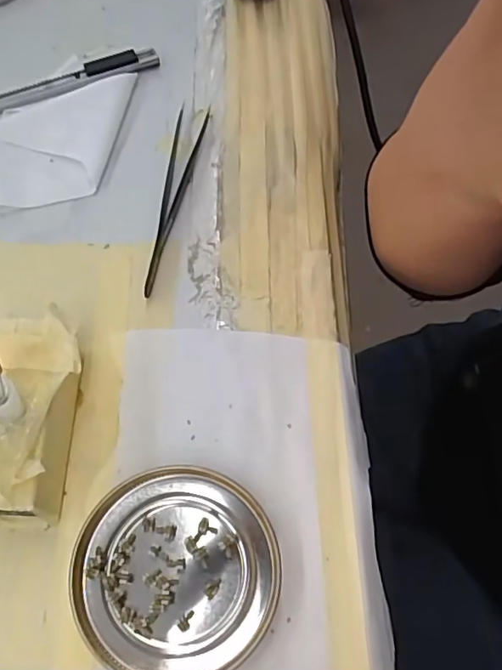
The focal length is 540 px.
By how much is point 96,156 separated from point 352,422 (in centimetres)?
19.7

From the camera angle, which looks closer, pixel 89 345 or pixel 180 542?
pixel 180 542

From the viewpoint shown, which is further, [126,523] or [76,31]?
[76,31]

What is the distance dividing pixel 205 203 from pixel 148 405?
0.117 metres

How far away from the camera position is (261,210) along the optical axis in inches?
11.45

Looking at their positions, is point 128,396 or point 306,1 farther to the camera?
point 306,1

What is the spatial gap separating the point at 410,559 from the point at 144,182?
0.916 ft

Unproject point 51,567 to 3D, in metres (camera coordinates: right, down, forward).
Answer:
(-0.081, 0.094, 0.212)

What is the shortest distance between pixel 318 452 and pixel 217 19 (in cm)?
28.7

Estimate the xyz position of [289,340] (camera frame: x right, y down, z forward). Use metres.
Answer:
(0.017, 0.004, 0.259)

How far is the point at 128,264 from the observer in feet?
0.915

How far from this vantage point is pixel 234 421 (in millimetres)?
242

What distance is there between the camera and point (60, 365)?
21.6cm

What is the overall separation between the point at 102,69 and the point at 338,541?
29.2cm

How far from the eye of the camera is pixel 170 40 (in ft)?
1.145

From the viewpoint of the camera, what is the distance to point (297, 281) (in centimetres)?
27.5

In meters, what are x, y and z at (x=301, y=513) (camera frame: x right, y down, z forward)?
(0.020, 0.075, 0.222)

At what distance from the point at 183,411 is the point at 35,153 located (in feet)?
0.572

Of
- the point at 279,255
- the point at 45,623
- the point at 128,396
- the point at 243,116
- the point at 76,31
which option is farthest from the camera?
the point at 76,31

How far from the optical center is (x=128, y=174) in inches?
11.86

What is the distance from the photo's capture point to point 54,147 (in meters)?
0.306

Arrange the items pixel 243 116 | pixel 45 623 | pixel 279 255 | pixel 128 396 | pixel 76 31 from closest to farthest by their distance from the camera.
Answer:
pixel 45 623 < pixel 128 396 < pixel 279 255 < pixel 243 116 < pixel 76 31

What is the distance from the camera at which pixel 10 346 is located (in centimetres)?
21.7
